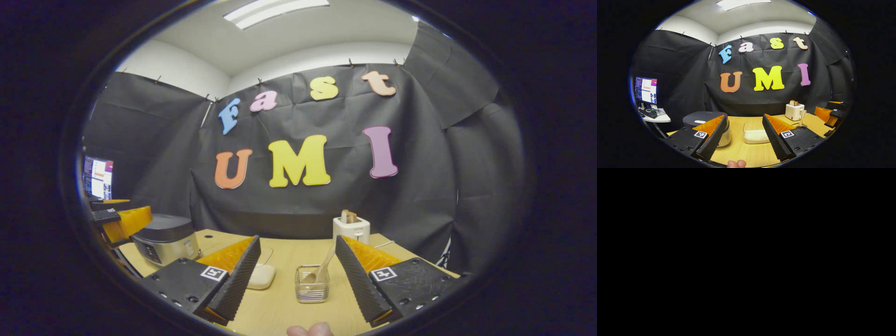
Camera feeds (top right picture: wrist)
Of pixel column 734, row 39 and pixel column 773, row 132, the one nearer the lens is pixel column 773, row 132.
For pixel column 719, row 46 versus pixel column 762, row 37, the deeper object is pixel column 719, row 46.
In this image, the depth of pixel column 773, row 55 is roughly 30.1 inches.
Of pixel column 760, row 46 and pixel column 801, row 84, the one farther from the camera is pixel column 760, row 46.
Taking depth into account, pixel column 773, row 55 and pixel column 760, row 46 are 9.4 inches apart.
